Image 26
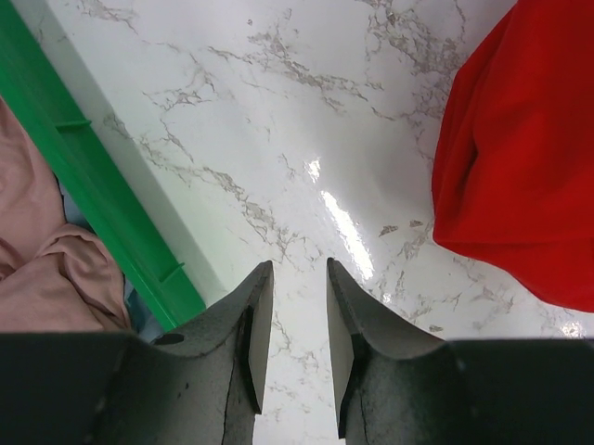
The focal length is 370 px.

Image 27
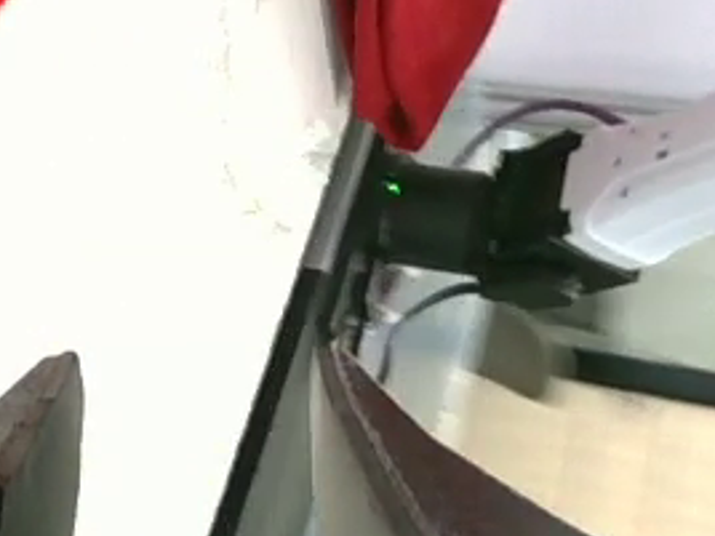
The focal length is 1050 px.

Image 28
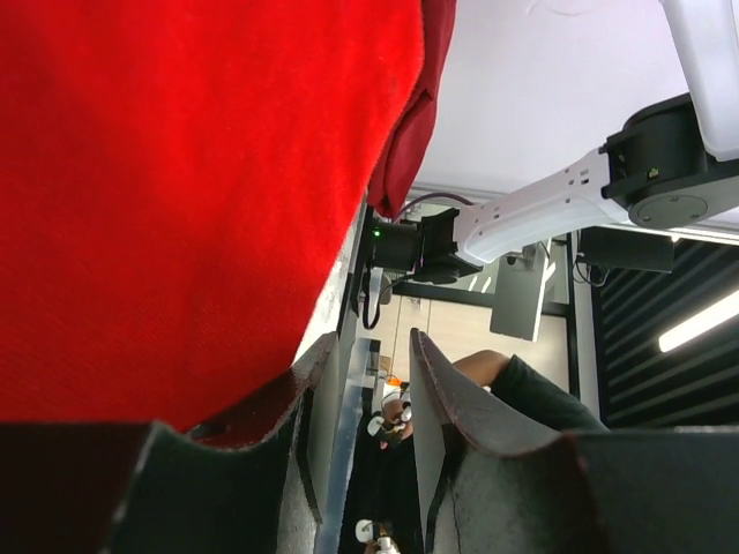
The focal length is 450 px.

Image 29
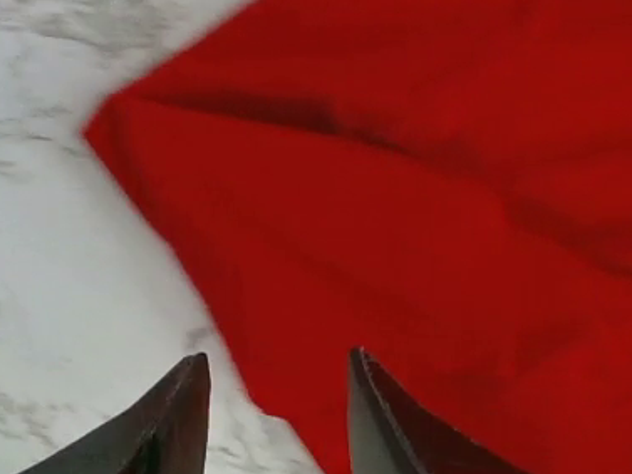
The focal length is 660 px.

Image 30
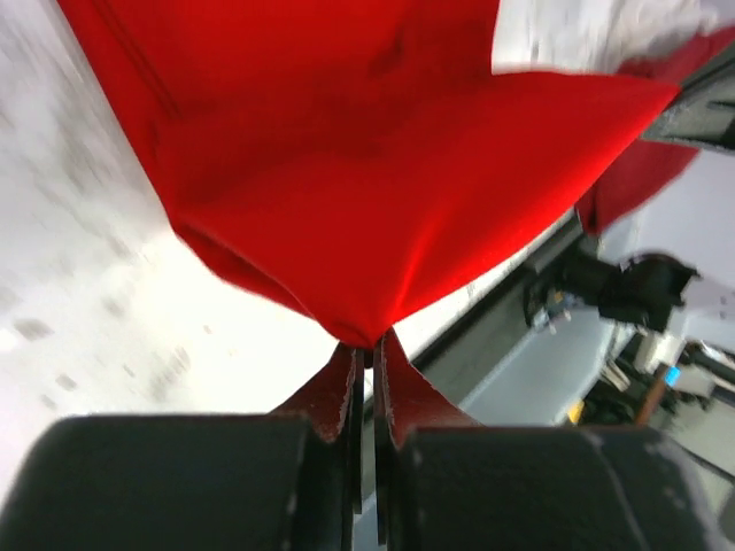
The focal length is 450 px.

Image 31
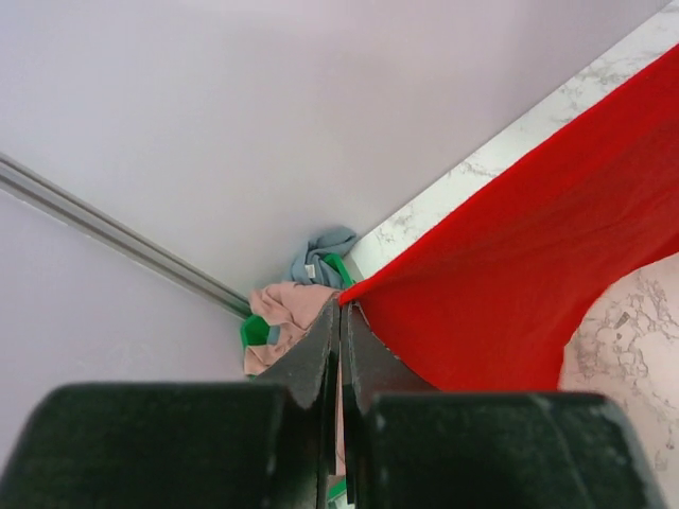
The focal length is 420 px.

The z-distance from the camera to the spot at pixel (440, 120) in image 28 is 78 centimetres.
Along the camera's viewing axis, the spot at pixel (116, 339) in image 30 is 22 centimetres out.
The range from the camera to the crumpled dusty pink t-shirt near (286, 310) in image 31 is 75 centimetres.
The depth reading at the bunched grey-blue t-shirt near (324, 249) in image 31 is 79 centimetres.
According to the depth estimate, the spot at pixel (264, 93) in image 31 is 59 centimetres from the camera.
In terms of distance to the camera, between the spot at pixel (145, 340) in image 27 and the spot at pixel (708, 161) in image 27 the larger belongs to the spot at pixel (708, 161) in image 27.
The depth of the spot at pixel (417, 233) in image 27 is 61 centimetres.
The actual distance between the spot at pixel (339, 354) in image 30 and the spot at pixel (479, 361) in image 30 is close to 46 centimetres.
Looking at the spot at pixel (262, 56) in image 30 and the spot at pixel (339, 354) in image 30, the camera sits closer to the spot at pixel (339, 354) in image 30.
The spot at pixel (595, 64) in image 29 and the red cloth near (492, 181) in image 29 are 5 centimetres apart.
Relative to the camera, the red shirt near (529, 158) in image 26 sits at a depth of 16 centimetres.
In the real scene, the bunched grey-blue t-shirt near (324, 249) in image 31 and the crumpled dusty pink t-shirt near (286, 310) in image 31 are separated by 13 centimetres, point to point.
